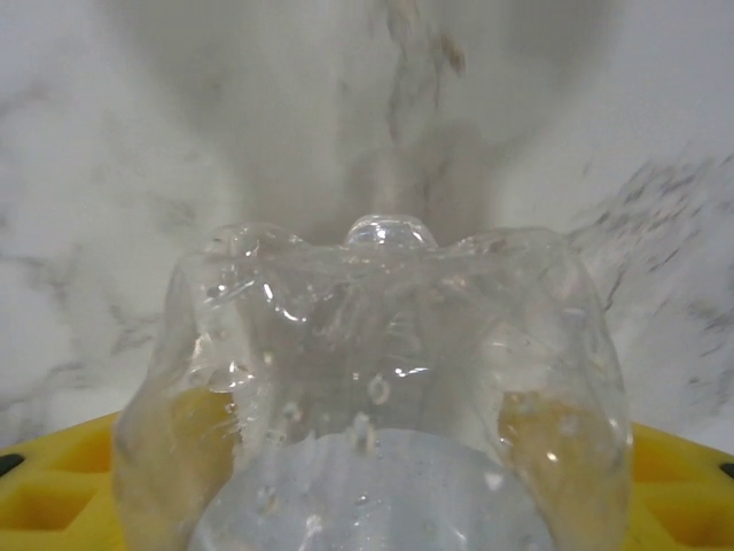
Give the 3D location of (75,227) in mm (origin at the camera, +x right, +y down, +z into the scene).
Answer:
(-72, -11, 110)

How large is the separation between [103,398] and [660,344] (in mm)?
142

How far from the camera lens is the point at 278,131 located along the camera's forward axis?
4.15 inches

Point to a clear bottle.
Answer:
[379, 380]

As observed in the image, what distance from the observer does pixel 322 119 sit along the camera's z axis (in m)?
0.105

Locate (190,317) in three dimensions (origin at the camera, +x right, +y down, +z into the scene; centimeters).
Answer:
(-4.0, 1.0, 10.2)

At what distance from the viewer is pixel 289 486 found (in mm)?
55

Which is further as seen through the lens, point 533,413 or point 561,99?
point 561,99

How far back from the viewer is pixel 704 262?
0.107m

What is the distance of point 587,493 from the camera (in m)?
0.060

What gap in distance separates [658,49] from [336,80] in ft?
0.240

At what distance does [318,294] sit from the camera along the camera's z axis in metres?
0.101

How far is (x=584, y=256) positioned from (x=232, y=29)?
3.87 inches

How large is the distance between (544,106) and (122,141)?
0.328 feet

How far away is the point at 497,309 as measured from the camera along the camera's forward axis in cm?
10.1

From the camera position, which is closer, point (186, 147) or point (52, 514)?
point (52, 514)

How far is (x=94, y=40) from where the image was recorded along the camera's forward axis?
10.4 cm
